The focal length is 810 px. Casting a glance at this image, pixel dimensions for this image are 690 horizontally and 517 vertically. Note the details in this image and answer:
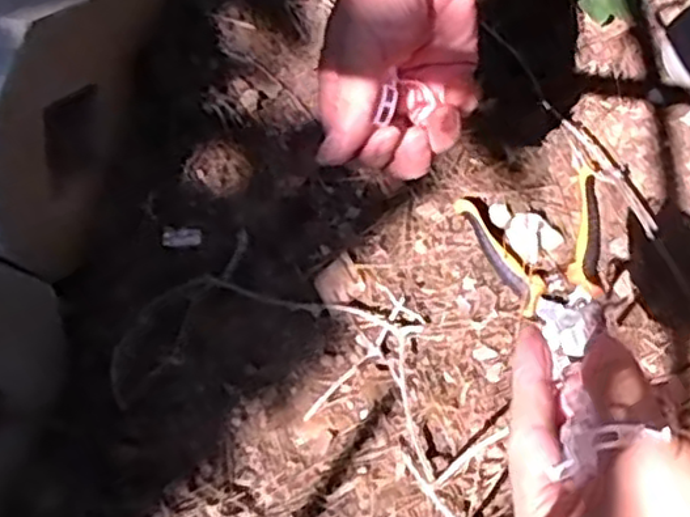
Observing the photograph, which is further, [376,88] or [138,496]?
[138,496]

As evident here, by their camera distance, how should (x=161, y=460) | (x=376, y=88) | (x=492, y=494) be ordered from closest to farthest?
(x=376, y=88)
(x=492, y=494)
(x=161, y=460)

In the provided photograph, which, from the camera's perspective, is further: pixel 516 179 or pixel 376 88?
pixel 516 179

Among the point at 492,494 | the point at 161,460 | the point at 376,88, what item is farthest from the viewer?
the point at 161,460

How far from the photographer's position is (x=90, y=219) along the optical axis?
689 mm

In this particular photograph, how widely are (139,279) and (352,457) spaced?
0.221 m

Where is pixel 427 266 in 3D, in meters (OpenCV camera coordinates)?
(0.068, 0.006, 0.651)

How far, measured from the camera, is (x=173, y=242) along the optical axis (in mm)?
702

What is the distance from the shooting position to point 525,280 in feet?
2.014

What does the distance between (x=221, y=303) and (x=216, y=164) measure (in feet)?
0.380

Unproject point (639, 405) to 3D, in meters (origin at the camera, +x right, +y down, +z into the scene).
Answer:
(0.100, 0.050, 0.265)

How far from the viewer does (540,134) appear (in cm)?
64.6

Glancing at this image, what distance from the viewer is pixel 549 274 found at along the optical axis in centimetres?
62.2

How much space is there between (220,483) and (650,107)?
17.47 inches

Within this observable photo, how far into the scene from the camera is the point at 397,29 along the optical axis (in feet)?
1.286

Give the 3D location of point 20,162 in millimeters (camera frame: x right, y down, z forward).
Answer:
(-216, -70, 622)

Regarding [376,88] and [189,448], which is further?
[189,448]

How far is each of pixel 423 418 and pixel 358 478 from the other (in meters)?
0.062

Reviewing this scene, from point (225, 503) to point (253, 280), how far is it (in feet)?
0.540

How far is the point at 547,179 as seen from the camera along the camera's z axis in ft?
2.122

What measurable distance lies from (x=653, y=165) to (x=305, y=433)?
1.140ft

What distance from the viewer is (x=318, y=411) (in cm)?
63.6

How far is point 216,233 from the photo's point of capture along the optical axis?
703 mm
